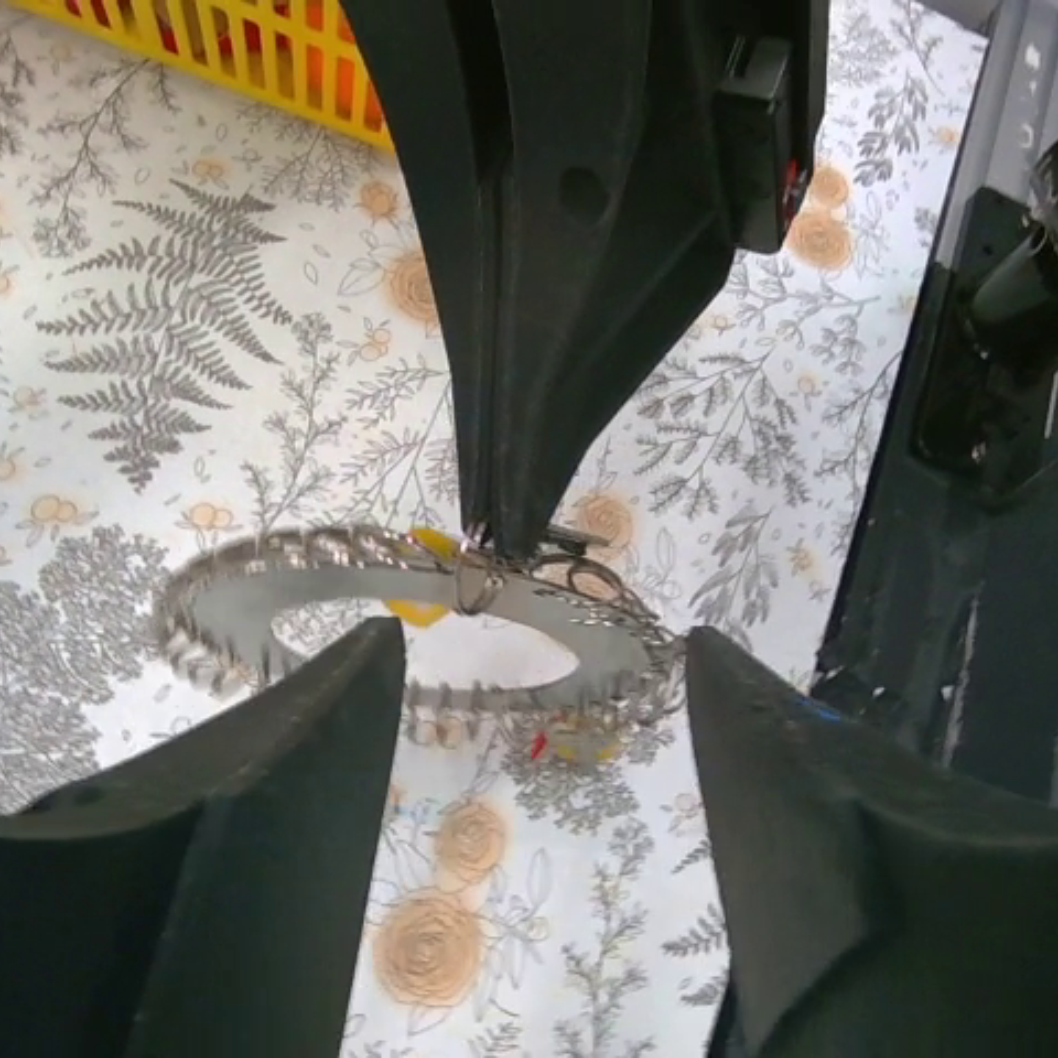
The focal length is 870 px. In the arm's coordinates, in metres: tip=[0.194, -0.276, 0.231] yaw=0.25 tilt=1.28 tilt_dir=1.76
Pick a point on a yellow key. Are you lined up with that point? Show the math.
Yellow key: at (437, 545)
Where the gripper would land if it went straight down: (431, 784)
Gap right in the image: about -0.016 m
Gap up in the image: about 0.032 m
Image right, in the arm's axes = (cos(yaw), sin(yaw)) = (cos(0.25), sin(0.25)) = (0.969, 0.247)
Image up, in the arm's axes = (-sin(yaw), cos(yaw)) = (-0.247, 0.969)
Move = gap right * image right + gap up * image up = -0.016 * (0.969, 0.247) + 0.032 * (-0.247, 0.969) = (-0.023, 0.027) m
Goal = tip + move = (0.194, -0.276) + (-0.023, 0.027) = (0.171, -0.249) m
Length of the move = sqrt((-0.023)^2 + 0.027^2) = 0.035 m
Lined up (within 0.02 m)? 0.035 >= 0.02, so no
